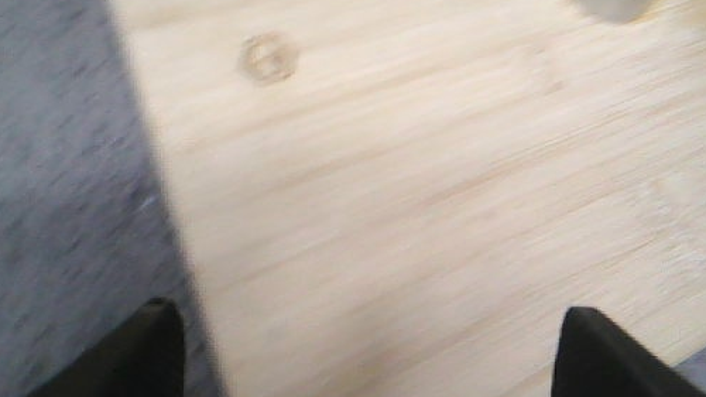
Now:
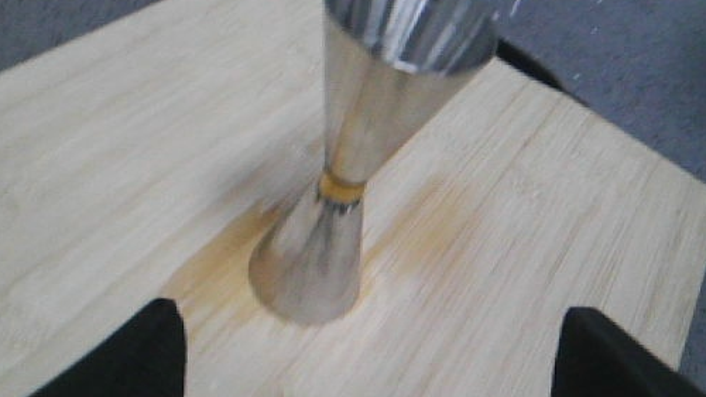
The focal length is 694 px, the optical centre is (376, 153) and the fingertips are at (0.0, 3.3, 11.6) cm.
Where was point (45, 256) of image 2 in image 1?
out of view
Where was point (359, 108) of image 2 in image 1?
out of view
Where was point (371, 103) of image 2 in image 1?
out of view
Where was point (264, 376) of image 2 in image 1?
[538, 29]
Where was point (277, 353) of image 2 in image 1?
[556, 19]
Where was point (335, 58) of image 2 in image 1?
out of view
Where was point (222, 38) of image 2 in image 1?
out of view
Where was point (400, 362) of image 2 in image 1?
[648, 82]
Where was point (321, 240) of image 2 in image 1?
out of view
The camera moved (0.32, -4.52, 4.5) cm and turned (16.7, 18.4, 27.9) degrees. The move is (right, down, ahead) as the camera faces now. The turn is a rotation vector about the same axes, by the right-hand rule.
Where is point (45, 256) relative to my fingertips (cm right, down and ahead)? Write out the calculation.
Match in image 1: out of view, so can't triangulate
Depth by eye ≈ 22.8 cm
Right of the camera ≈ -10.7 cm
Down from the camera ≈ 3.3 cm
Offset = (right, down, depth) − fingertips = (-10.7, 3.3, 22.8) − (0.0, 3.3, 11.6) = (-10.7, 0.0, 11.2) cm
If I closed now, would that point be between the fingertips? no
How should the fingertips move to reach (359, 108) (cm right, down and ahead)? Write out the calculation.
Match in image 1: out of view, so can't triangulate
Depth by eye ≈ 18.4 cm
Right of the camera = (x − centre x) × depth ÷ focal length = (359 − 376) × 18.4 ÷ 694 = -0.5 cm
Down from the camera = (y − centre y) × depth ÷ focal length = (108 − 153) × 18.4 ÷ 694 = -1.2 cm
Offset = (right, down, depth) − fingertips = (-0.5, -1.2, 18.4) − (0.0, 3.3, 11.6) = (-0.5, -4.5, 6.8) cm
If I closed now, would that point be between the fingertips? no
